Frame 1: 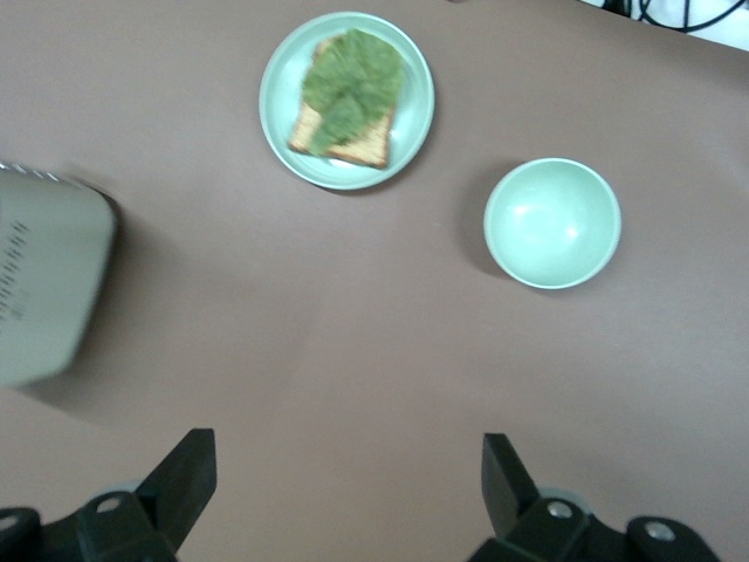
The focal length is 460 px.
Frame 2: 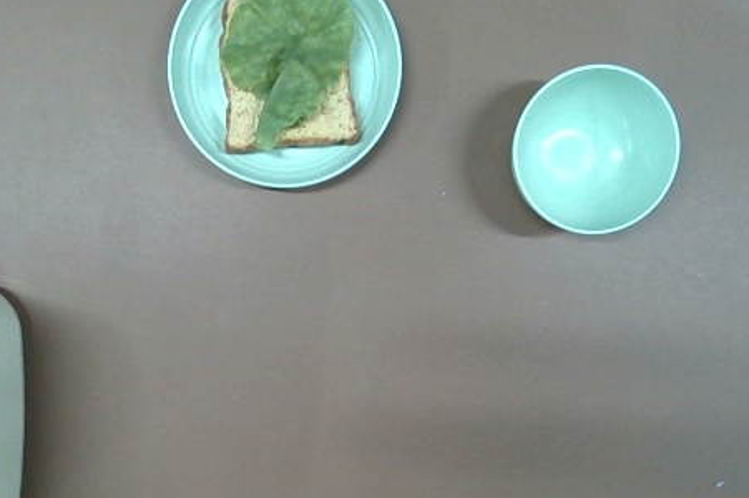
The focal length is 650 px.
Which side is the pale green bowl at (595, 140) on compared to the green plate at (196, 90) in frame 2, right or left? Right
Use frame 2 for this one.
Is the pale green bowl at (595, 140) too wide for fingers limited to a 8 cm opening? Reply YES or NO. YES
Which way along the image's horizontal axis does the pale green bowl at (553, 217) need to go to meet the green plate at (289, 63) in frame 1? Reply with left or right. Left
